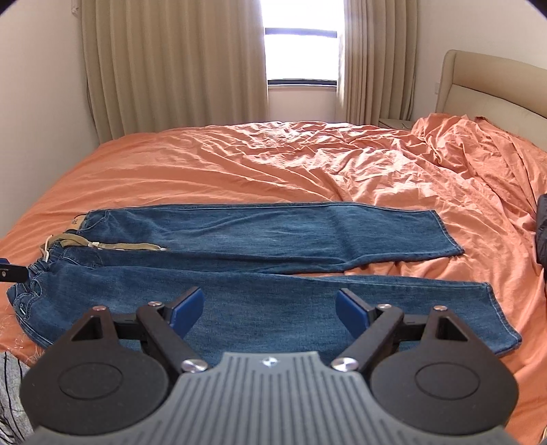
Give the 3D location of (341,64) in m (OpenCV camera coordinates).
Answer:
(0.534, -1.198, 1.538)

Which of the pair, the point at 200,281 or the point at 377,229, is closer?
the point at 200,281

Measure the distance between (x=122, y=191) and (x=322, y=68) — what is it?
180.1 cm

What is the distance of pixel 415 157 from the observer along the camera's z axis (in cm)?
81.5

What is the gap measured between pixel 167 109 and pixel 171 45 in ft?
1.656

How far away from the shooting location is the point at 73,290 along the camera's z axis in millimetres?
353

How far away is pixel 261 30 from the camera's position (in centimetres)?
135.9

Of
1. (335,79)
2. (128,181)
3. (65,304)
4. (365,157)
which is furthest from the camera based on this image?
(335,79)

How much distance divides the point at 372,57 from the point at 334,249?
1.751 metres

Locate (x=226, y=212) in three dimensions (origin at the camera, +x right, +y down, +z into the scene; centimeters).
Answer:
(-10.0, -3.6, 59.3)

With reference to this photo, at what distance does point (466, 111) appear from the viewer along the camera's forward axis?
3.353ft

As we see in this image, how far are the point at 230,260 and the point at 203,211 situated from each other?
0.189 m

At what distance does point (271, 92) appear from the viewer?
1.740 metres

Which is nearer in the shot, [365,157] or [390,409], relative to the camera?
[390,409]

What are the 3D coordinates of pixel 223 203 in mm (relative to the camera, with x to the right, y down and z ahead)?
(-115, -60, 626)

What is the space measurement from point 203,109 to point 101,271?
1.598m

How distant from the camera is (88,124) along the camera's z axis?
1.520 m

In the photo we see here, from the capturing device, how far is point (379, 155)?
872mm

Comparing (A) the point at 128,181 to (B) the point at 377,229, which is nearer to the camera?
(B) the point at 377,229

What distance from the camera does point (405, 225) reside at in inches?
21.10

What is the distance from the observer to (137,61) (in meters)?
1.396

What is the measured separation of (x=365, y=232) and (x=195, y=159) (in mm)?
632

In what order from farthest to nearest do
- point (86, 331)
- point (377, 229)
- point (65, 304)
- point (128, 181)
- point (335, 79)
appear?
point (335, 79)
point (128, 181)
point (377, 229)
point (65, 304)
point (86, 331)
